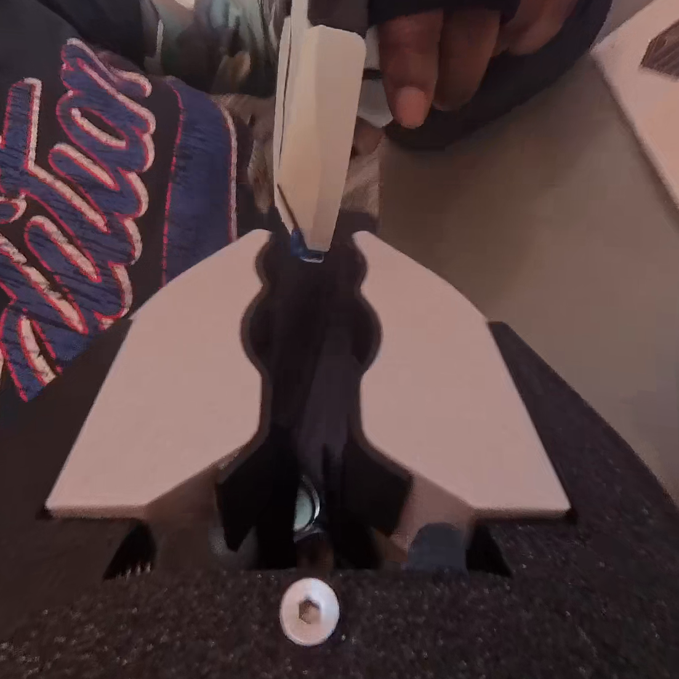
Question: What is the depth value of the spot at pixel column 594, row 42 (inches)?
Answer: 7.3 inches

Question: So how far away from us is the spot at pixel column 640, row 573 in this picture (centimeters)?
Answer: 6.4 centimeters

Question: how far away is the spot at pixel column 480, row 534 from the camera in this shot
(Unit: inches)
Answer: 2.7 inches

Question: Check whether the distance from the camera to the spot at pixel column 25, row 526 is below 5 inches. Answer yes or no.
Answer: Yes

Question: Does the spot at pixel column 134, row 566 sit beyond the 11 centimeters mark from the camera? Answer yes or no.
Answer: No

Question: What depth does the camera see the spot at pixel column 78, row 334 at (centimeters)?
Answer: 21.1 centimeters

